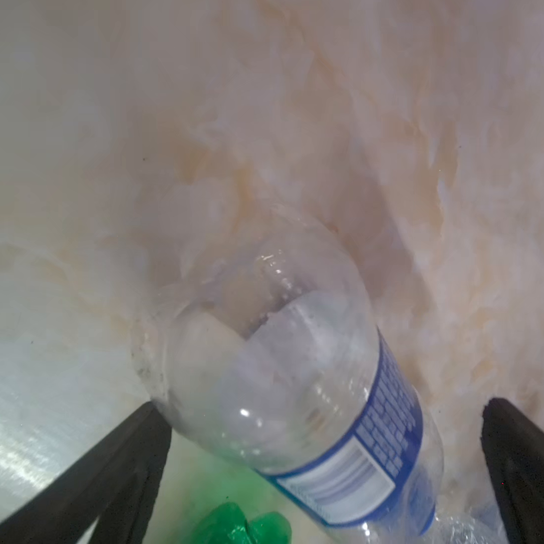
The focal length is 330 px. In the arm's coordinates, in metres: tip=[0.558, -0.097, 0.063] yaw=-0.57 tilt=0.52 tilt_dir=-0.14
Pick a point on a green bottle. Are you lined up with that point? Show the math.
Green bottle: at (225, 526)
Spot straight below the gripper: (320, 424)
Gap right in the image: about -0.023 m
Gap up in the image: about -0.062 m
Image right, in the arm's axes = (cos(yaw), sin(yaw)) = (cos(-0.57), sin(-0.57)) = (0.842, -0.540)
Image up, in the arm's axes = (-sin(yaw), cos(yaw)) = (0.540, 0.842)
Move = gap right * image right + gap up * image up = -0.023 * (0.842, -0.540) + (-0.062) * (0.540, 0.842) = (-0.053, -0.040) m
New position = tip + move = (0.558, -0.097) + (-0.053, -0.040) = (0.505, -0.137) m
Length of the move = sqrt((-0.053)^2 + (-0.040)^2) = 0.066 m
Lined up (within 0.02 m)? 0.066 >= 0.02, so no
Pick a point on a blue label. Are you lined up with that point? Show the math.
Blue label: at (348, 488)
Spot straight below the gripper: (320, 424)
Gap right in the image: about 0.006 m
Gap up in the image: about -0.018 m
Image right, in the arm's axes = (cos(yaw), sin(yaw)) = (cos(-0.57), sin(-0.57)) = (0.842, -0.540)
Image up, in the arm's axes = (-sin(yaw), cos(yaw)) = (0.540, 0.842)
Move = gap right * image right + gap up * image up = 0.006 * (0.842, -0.540) + (-0.018) * (0.540, 0.842) = (-0.005, -0.018) m
New position = tip + move = (0.558, -0.097) + (-0.005, -0.018) = (0.553, -0.115) m
Length of the move = sqrt((-0.005)^2 + (-0.018)^2) = 0.019 m
Lined up (within 0.02 m)? 0.019 < 0.02, so yes
